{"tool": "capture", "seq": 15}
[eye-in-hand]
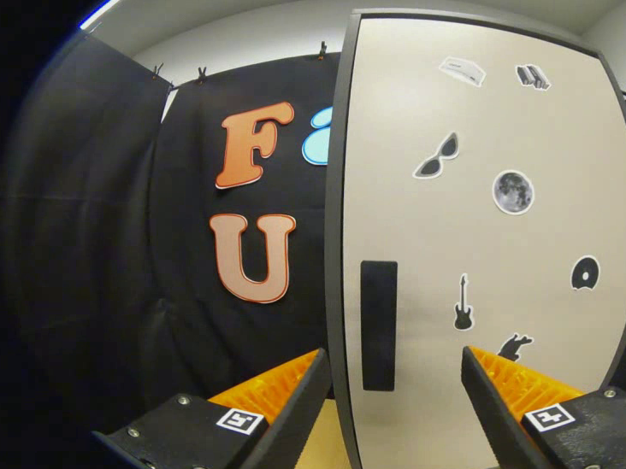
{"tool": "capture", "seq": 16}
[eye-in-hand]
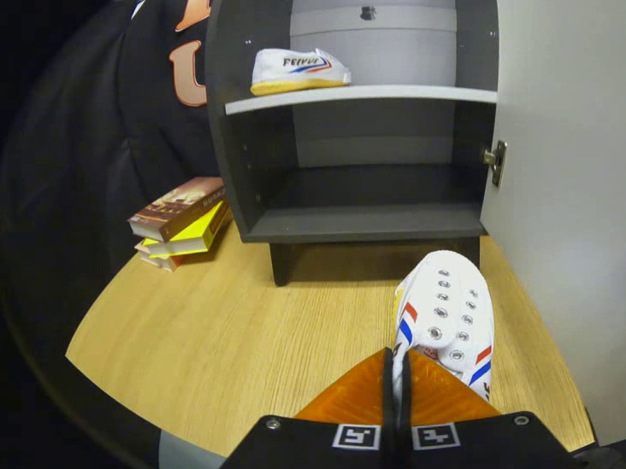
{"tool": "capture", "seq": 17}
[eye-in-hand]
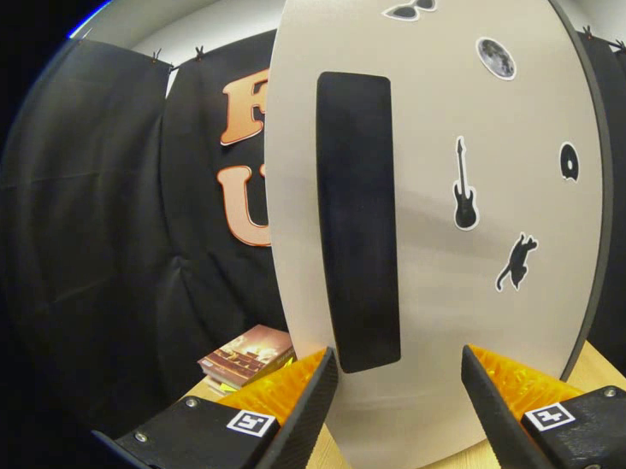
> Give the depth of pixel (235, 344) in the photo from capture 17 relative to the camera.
Looks like 66.4 cm.
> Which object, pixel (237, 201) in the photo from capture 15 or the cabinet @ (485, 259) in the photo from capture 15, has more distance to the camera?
Pixel (237, 201) in the photo from capture 15, by depth.
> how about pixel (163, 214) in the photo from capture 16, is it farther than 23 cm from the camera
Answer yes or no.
Yes
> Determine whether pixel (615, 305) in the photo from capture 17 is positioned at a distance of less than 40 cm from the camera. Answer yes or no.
No
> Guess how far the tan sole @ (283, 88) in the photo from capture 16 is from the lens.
About 29.9 cm from the camera.
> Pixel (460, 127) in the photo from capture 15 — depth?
That's 21.9 cm.
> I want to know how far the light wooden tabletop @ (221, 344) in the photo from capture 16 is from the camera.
Maybe 36.7 cm.
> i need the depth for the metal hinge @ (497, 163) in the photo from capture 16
That's 25.6 cm.
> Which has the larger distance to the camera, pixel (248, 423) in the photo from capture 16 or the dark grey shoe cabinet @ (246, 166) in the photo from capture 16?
That would be the dark grey shoe cabinet @ (246, 166) in the photo from capture 16.
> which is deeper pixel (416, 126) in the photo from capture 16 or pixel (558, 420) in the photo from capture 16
That's pixel (416, 126) in the photo from capture 16.
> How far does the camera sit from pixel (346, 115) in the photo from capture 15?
It's roughly 25.0 cm from the lens.
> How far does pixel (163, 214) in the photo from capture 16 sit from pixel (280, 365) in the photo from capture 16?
Close to 43.5 cm.
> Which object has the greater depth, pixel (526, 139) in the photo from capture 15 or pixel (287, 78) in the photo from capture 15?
I think pixel (287, 78) in the photo from capture 15.
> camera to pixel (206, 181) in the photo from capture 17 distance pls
Approximately 97.4 cm.
